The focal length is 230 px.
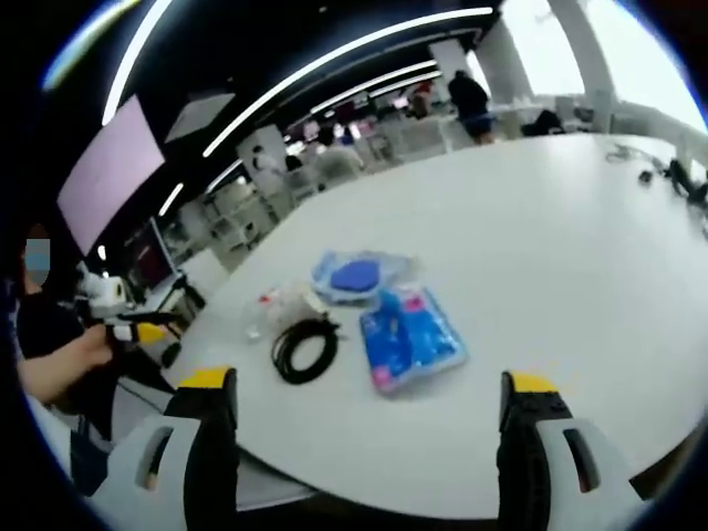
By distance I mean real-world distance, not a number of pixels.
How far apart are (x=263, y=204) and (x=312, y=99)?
2.817 metres

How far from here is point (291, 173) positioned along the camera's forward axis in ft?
9.912

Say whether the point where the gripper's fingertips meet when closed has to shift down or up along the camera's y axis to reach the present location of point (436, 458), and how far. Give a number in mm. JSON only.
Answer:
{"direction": "down", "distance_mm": 115}

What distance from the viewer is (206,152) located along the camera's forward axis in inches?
153.86

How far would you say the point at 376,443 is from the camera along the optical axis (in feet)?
0.618

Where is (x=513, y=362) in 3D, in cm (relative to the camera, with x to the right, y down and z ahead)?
(15.5, 9.6, 19.4)

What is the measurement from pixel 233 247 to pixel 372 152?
248.9 centimetres

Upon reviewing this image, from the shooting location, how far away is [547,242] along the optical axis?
0.292 m

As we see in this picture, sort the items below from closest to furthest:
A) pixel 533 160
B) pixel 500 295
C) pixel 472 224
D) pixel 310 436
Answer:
pixel 310 436
pixel 500 295
pixel 472 224
pixel 533 160

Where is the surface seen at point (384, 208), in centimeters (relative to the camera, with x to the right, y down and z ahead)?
(5.7, -18.0, 67.2)

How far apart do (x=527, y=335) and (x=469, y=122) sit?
2943mm

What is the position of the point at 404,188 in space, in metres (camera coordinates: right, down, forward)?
(0.133, -0.274, 0.753)

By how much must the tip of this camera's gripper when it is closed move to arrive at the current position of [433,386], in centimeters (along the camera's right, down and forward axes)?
(6.0, 6.8, 9.0)

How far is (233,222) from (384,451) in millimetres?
3591

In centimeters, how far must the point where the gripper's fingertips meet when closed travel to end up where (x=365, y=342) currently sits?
18.0

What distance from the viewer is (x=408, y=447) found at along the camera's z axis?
17.3cm

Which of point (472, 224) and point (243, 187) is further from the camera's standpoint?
point (243, 187)

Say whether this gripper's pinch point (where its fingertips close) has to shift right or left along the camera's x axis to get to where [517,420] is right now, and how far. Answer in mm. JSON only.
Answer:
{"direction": "right", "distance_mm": 44}

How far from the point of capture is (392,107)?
4503 millimetres

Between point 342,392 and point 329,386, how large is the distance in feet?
0.075

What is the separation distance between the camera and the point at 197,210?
4303 mm

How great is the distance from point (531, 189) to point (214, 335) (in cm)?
87.0

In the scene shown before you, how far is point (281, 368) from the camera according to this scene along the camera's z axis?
1.017 feet

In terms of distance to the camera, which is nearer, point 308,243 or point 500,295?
point 500,295

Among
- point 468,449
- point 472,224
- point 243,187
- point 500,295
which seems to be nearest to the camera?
point 468,449

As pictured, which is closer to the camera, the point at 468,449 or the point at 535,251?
the point at 468,449

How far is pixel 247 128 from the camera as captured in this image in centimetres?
424.9
